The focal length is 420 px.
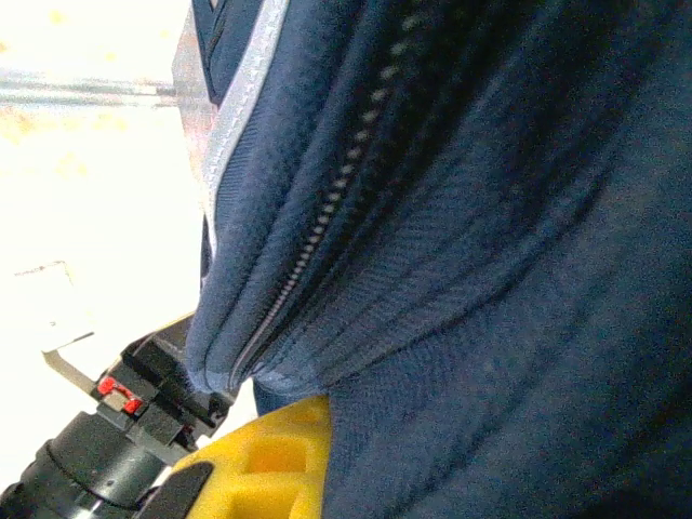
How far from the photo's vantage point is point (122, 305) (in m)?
0.640

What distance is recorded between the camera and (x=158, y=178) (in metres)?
0.697

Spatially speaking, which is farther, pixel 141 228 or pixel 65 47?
pixel 141 228

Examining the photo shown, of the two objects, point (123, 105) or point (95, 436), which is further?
point (123, 105)

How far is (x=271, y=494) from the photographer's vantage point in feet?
0.191

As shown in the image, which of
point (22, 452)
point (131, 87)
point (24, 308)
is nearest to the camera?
point (24, 308)

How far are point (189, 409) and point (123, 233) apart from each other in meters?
0.517

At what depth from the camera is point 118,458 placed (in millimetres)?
207

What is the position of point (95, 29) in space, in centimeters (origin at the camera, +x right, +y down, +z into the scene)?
(-32.9, -29.2, 54.1)

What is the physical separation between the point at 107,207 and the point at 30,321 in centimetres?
51.1

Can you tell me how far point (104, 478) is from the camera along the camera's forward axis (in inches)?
8.03

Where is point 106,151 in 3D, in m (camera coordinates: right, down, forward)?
(-0.385, -0.164, 0.662)

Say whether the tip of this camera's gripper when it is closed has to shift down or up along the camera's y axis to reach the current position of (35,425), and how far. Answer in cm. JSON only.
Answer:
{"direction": "down", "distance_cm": 19.2}

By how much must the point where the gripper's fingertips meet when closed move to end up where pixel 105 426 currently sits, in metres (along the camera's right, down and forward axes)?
(-0.124, 0.051, 0.117)

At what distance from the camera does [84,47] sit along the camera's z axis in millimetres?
568

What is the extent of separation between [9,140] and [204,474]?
0.736 m

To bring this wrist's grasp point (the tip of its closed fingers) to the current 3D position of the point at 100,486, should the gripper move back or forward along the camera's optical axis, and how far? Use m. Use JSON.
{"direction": "forward", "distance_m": 0.110}

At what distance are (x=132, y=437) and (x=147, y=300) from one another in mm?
508

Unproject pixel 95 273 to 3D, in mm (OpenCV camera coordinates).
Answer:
(-381, 26, 627)

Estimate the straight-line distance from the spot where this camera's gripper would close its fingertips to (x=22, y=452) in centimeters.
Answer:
66.8

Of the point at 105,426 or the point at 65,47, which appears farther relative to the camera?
the point at 65,47

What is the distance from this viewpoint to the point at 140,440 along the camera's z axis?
20.0 centimetres

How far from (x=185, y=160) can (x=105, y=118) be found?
0.436 ft

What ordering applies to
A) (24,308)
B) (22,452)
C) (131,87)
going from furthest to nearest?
1. (131,87)
2. (22,452)
3. (24,308)

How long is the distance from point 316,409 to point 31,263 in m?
0.673

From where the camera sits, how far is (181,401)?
22.9cm

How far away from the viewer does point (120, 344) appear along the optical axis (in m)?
0.631
